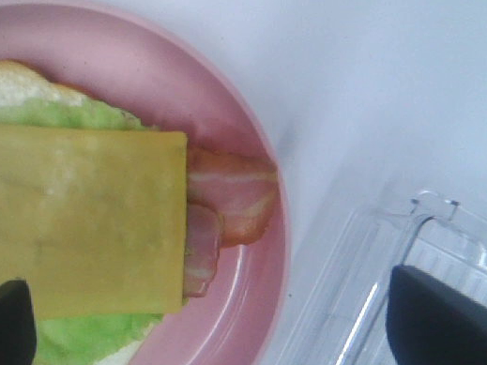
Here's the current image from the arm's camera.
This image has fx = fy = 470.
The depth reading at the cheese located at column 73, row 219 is 0.189 m.
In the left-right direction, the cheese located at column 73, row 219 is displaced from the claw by 0.051 m to the left.
